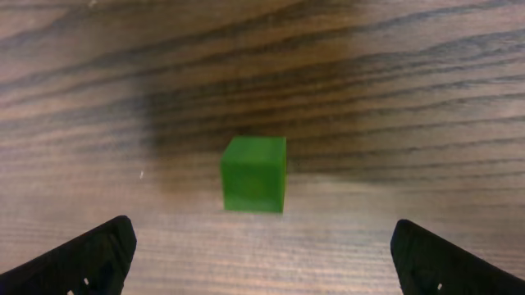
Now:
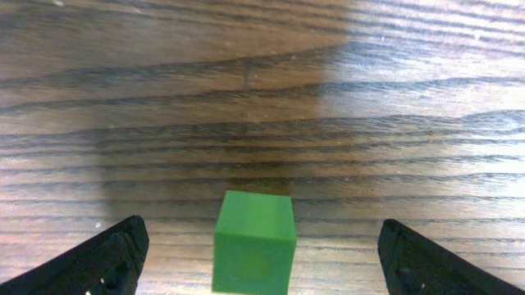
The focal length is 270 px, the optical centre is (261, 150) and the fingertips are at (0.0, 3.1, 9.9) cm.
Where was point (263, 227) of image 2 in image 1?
[258, 158]
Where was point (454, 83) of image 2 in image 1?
[415, 18]
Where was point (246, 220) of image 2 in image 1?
[245, 154]
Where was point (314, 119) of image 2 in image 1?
[295, 68]
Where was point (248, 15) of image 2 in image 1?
out of view
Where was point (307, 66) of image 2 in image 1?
[282, 23]
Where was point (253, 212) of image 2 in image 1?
[251, 149]
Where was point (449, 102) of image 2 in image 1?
[412, 36]
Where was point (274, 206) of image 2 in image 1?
[269, 144]
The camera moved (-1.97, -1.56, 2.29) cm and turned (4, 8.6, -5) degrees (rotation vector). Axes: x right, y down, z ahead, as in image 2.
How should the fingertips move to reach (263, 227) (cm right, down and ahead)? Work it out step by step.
Match in image 1: (258, 158)
Lens distortion: small
Without the rotation = (258, 158) rotated by (-4, -8.6, 5) degrees = (215, 175)
Shift in y = 175 - 227 = -52 px
Pixels from centre = 175 - 150 = 25 px
Depth = (focal length * move down - pixels from centre * move ahead) / shift = (270 * (-1.56) - 25 * 2.29) / (-52) = (-421.2 - 57.25) / (-52) = -478.45 / (-52) = 9.2 cm
Right of the camera = (x - centre x) * depth / focal length = (263 - 261) * 9.2 / 270 = 0.1 cm
Down from the camera = (y - centre y) * depth / focal length = (227 - 150) * 9.2 / 270 = 2.6 cm
From the fingertips = (right, down, depth) - fingertips = (0.1, 2.6, 9.2) - (0.0, 3.1, 9.9) = (0.1, -0.5, -0.7) cm
Between the fingers? yes
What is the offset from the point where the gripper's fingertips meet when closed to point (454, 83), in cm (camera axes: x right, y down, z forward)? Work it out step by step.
Match in image 1: (415, 18)
Lens distortion: small
Without the rotation = (415, 18) rotated by (-4, -8.6, 5) degrees = (371, 60)
Shift in x = 371 - 454 = -83 px
Pixels from centre = 371 - 261 = 110 px
Depth = (focal length * move right - pixels from centre * move ahead) / shift = (270 * (-1.97) - 110 * 2.29) / (-83) = (-531.9 - 251.9) / (-83) = -783.8 / (-83) = 9.4 cm
Right of the camera ~ 6.9 cm
Down from the camera ~ -2.4 cm
From the fingertips = (right, down, depth) - fingertips = (6.9, -2.4, 9.4) - (0.0, 3.1, 9.9) = (6.9, -5.5, -0.5) cm
Between the fingers? no
